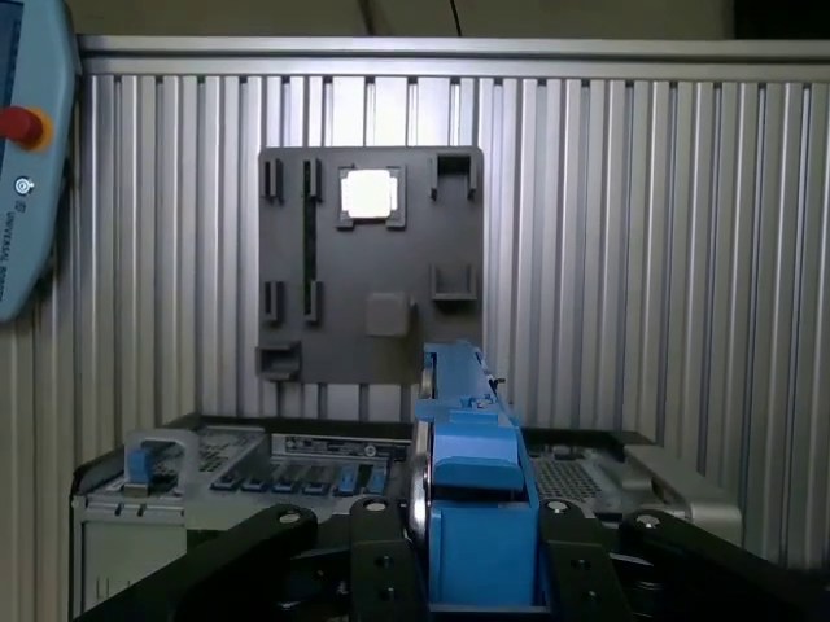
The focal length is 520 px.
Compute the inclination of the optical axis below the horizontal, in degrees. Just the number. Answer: 89
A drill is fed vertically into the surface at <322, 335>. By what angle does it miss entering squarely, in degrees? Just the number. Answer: 1
